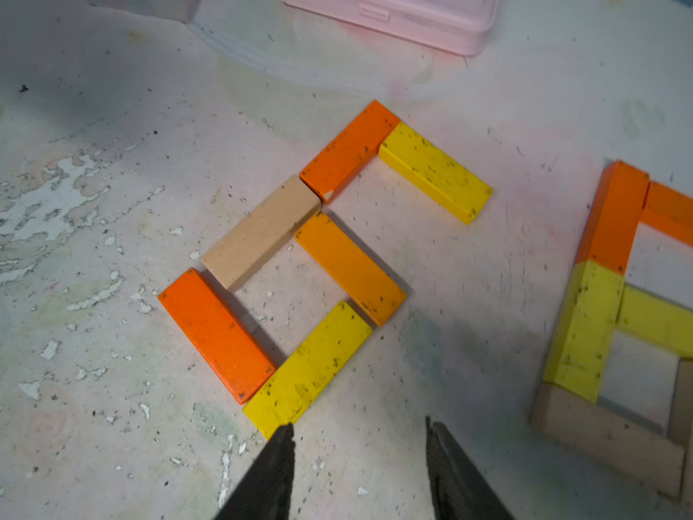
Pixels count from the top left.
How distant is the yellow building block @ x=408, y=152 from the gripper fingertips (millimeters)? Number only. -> 197
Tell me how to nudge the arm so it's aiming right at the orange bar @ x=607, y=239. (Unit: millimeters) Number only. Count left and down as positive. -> (-189, -9)
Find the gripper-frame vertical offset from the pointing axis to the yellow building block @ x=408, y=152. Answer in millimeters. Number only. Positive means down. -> -62
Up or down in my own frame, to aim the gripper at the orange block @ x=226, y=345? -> down
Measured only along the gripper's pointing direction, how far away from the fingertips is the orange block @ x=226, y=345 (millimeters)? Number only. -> 88
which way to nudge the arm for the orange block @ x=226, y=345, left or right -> left
